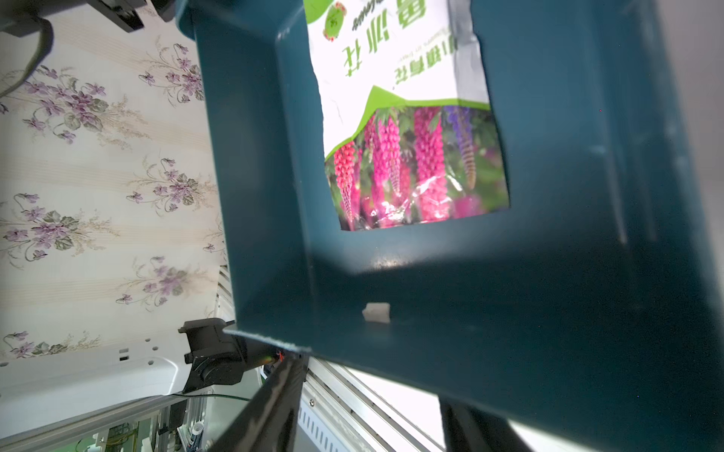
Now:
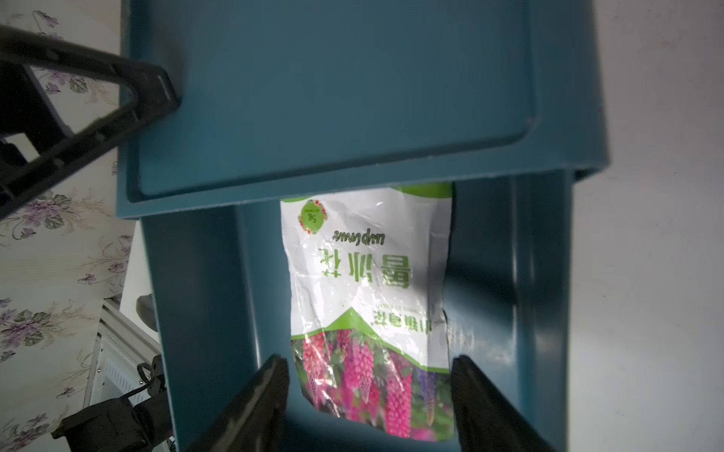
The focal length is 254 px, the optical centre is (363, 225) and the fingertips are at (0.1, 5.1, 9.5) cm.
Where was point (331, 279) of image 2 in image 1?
[355, 75]
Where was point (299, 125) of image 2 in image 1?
out of view
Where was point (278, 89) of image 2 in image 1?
out of view
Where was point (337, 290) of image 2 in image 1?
[360, 80]
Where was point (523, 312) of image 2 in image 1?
out of view
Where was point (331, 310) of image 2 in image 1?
[357, 111]
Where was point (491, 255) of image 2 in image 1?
out of view
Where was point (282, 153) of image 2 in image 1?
out of view
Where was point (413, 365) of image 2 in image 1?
[441, 107]
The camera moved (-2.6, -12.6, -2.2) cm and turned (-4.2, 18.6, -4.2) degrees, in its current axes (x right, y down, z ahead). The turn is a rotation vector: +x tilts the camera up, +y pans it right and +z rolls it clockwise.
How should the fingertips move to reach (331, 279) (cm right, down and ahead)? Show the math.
In image 1: (355, 75)
Lens distortion: small
Without the rotation = (355, 75) rotated by (4.2, -18.6, 4.2) degrees = (279, 35)
Shift in y = 35 - 279 = -244 px
Pixels from centre = 35 - 225 = -190 px
Depth = (focal length * move down - pixels from centre * move ahead) / shift = (254 * (-12.6) - (-190) * (-2.2)) / (-244) = (-3200.4 - 418) / (-244) = -3618.4 / (-244) = 14.8 cm
Right of the camera ≈ -1.8 cm
Down from the camera ≈ 3.0 cm
From the fingertips = (right, down, depth) - fingertips = (-1.8, 3.0, 14.8) - (0.1, 5.1, 9.5) = (-1.9, -2.1, 5.3) cm
Between the fingers? no
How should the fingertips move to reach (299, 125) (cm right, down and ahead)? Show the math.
In image 1: out of view, so can't triangulate
Depth ≈ 8.7 cm
Right of the camera ≈ -2.2 cm
Down from the camera ≈ -3.2 cm
From the fingertips = (right, down, depth) - fingertips = (-2.2, -3.2, 8.7) - (0.1, 5.1, 9.5) = (-2.3, -8.3, -0.8) cm
Between the fingers? no
